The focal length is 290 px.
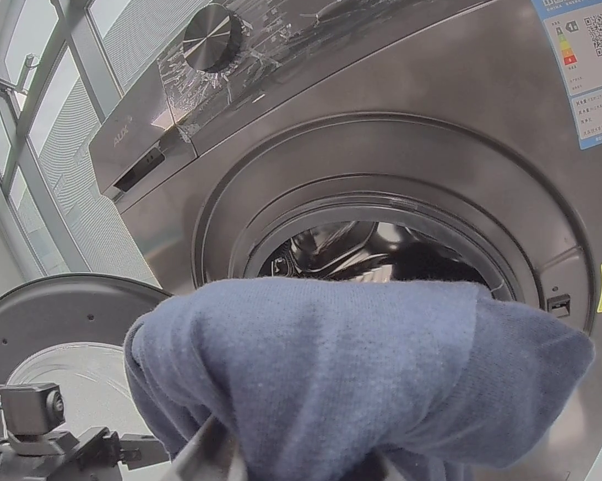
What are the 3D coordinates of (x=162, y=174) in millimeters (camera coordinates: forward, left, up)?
(304, 160, 77)

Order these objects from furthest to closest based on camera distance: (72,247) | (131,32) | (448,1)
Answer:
(72,247)
(131,32)
(448,1)

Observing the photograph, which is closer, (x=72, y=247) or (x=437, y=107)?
(x=437, y=107)

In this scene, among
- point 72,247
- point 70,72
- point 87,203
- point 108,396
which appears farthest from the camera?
point 72,247

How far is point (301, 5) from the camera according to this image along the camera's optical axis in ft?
0.558

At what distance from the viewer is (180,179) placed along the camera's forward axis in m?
0.297

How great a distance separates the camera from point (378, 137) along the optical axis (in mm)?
210

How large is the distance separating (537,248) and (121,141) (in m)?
0.453

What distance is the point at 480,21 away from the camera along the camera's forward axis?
140 mm

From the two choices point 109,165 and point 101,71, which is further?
point 101,71

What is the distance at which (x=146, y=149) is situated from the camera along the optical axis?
0.938 feet

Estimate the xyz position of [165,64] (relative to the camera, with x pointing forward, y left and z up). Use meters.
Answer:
(0.241, 0.135, 0.180)

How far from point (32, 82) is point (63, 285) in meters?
2.403

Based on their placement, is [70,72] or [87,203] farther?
[87,203]

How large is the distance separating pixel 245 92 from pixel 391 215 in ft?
0.525

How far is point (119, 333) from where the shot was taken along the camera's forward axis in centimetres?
30.6

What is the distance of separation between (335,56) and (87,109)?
1.824 metres

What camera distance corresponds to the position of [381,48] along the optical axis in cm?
17.2

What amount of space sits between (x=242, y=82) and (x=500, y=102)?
0.645 feet

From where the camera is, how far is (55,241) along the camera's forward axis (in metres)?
1.992

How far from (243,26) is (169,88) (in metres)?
0.103

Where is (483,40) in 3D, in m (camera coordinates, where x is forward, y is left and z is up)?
(0.146, -0.123, 0.129)

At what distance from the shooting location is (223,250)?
1.101 ft
